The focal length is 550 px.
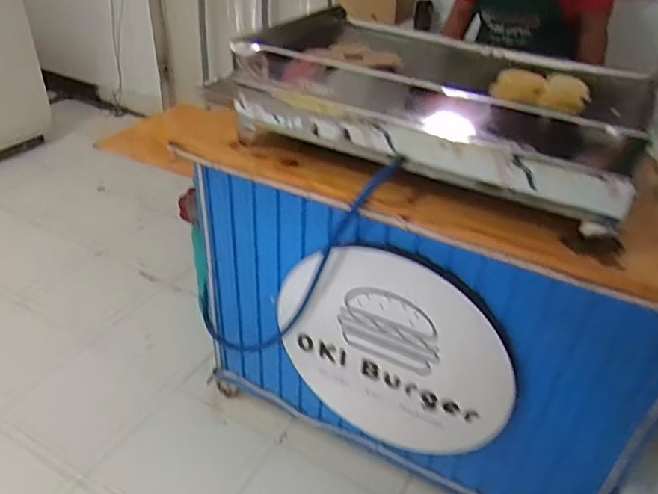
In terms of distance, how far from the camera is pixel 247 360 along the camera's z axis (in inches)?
61.55

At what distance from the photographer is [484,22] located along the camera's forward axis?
177.6 centimetres

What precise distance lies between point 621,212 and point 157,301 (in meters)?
1.656

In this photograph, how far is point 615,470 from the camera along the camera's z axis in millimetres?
1111

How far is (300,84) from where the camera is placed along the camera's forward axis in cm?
102.6

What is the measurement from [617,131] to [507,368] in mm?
482

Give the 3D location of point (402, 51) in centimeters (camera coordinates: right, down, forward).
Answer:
(18.2, -48.4, 135.5)

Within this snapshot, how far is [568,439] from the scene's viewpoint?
45.59 inches

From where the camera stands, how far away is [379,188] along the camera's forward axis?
103.2 centimetres

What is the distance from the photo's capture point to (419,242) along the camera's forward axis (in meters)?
1.062

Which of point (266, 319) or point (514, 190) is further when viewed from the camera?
point (266, 319)

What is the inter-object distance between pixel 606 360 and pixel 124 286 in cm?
169.9

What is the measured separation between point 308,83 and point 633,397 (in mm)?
841

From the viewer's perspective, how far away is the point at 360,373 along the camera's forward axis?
4.283 feet

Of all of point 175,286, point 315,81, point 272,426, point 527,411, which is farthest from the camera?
point 175,286

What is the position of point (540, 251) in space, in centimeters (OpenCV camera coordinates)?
(36.5, 0.8, 93.6)

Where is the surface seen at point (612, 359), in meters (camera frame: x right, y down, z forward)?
(0.523, 0.208, 0.993)

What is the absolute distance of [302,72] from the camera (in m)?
1.013

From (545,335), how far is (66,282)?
1.774m

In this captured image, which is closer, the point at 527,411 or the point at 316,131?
the point at 316,131

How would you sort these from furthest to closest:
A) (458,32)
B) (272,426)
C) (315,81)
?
(458,32), (272,426), (315,81)

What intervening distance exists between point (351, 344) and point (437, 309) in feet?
0.865

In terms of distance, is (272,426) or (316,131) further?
(272,426)
